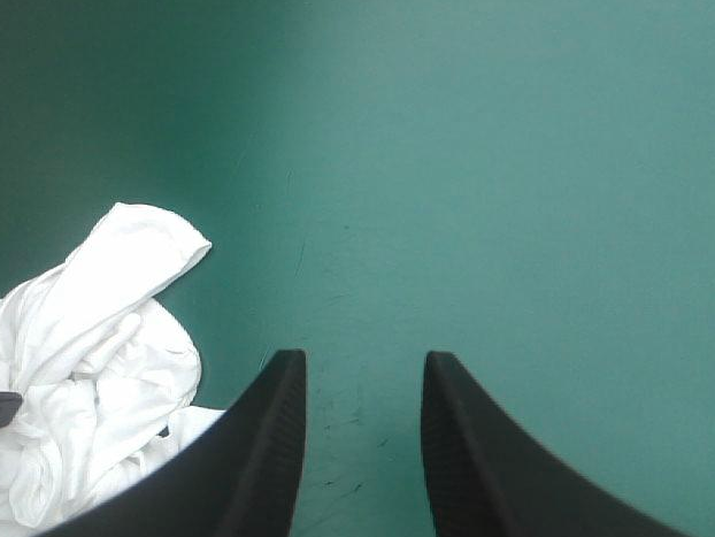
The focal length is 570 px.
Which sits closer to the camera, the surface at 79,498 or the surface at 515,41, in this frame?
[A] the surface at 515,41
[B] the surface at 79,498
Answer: B
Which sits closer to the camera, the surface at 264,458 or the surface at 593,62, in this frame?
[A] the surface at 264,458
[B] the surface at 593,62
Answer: A
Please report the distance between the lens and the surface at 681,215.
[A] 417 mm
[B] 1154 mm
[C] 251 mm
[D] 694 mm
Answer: A
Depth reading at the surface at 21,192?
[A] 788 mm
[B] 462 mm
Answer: B
